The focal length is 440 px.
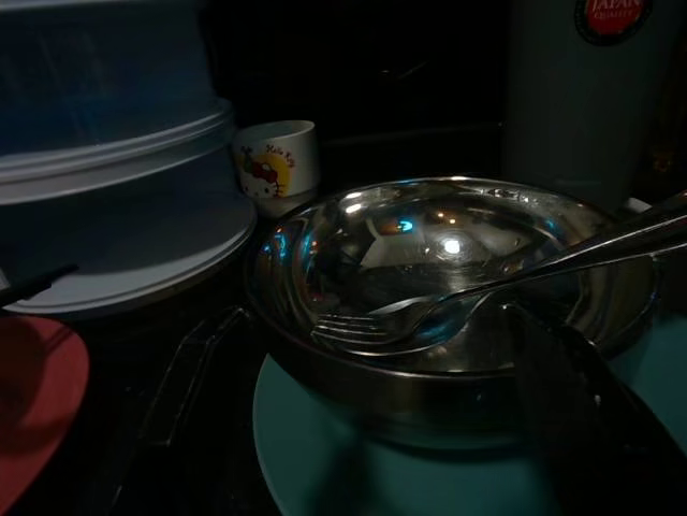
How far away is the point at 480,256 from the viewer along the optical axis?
0.743 feet

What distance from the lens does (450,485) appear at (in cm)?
17.2

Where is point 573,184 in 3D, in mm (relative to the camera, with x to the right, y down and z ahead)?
(185, -56, 353)

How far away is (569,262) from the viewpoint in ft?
0.51

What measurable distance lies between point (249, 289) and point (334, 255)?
6.6cm

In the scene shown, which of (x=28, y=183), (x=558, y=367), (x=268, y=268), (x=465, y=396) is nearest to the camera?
(x=558, y=367)

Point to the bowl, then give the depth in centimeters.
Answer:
(451, 247), 23.1 centimeters

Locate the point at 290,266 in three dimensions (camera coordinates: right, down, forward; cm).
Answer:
(-2.6, 0.6, 20.4)

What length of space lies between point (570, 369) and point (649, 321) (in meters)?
0.08

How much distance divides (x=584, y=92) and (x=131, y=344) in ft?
1.19

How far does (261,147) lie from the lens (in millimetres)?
401

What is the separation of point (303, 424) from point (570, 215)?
0.529ft

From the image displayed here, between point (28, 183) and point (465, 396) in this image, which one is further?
point (28, 183)

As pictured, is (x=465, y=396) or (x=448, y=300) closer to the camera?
(x=465, y=396)

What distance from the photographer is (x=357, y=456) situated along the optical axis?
0.609ft

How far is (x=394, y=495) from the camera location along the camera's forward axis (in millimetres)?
170

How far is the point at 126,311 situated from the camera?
1.041 feet

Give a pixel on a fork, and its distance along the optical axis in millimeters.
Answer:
(365, 324), 195 millimeters

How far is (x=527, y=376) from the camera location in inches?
3.66
